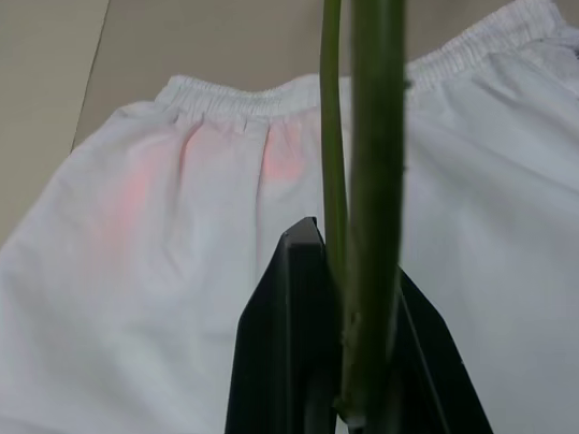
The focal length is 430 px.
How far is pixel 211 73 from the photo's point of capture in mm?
298

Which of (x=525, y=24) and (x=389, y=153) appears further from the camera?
(x=525, y=24)

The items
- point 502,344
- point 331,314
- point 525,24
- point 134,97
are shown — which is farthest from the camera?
point 134,97

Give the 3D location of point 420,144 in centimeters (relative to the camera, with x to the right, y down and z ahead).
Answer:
(6.7, -3.7, 21.8)

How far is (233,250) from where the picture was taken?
0.213 m

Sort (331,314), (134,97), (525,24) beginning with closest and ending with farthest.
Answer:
(331,314), (525,24), (134,97)

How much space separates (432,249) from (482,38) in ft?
0.396

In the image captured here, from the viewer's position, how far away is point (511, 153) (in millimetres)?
201

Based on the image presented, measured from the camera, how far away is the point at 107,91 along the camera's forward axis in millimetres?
317

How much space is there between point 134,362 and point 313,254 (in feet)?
0.518

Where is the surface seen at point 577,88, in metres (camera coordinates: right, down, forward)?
(0.138, -0.062, 0.202)

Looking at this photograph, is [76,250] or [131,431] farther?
[76,250]

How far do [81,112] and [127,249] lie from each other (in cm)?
14.4

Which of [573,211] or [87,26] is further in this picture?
[87,26]

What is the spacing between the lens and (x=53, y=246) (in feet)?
0.783

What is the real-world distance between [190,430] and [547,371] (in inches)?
5.72

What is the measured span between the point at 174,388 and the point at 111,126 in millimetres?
160

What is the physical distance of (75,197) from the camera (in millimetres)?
246

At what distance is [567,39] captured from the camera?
0.207 meters

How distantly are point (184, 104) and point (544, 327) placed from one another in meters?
0.226

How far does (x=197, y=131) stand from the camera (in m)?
0.255

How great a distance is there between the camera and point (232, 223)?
220mm

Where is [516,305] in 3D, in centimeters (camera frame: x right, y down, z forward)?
(9.3, 3.6, 17.4)
